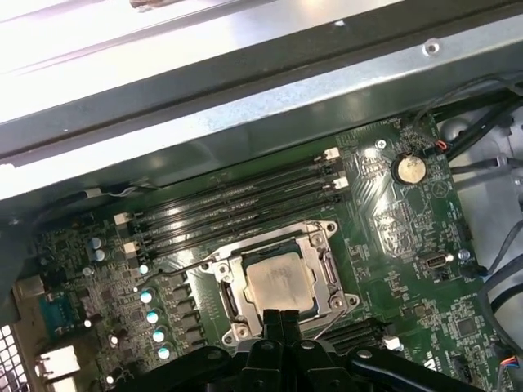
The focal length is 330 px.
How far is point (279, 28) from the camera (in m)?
0.258
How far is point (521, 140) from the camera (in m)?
0.242
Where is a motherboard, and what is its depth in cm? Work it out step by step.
Position in the image: (341, 229)
Opposite edges: (38, 349), (472, 247)
Size in the image = sqrt((472 - 38)^2 + (349 - 247)^2) = 446 px
True size ≈ 30.7 cm
Depth = focal length * true size / size in the image = 330 * 30.7 / 446 = 22.7 cm
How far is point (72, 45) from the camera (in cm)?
25.5
